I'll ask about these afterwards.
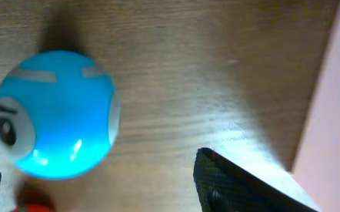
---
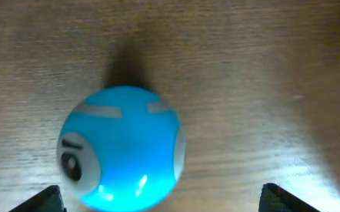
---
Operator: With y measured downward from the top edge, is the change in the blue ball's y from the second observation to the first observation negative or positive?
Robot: Negative
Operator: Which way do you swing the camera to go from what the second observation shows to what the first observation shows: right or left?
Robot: Right
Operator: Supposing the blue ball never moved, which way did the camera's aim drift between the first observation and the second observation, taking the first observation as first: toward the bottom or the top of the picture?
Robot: The top
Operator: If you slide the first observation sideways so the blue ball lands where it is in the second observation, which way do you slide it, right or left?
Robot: Right
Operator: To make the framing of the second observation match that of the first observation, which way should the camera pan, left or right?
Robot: Right
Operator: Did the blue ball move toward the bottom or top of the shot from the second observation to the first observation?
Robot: Top
